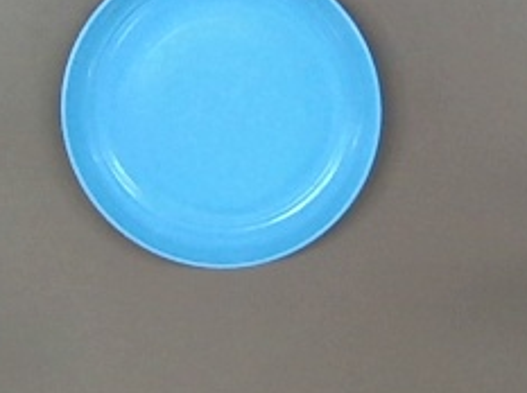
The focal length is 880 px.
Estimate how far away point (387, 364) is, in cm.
59.7
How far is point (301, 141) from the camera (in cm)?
56.7
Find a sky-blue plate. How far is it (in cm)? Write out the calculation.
Pixel: (222, 109)
Edges: (59, 110), (383, 110)
Size in the image = 383 − 59 = 324 px
Physical size ≈ 20.3 cm
Depth = focal length × physical size ÷ size in the image = 880 × 20.3 ÷ 324 = 55.1 cm
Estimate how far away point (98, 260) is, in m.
0.589
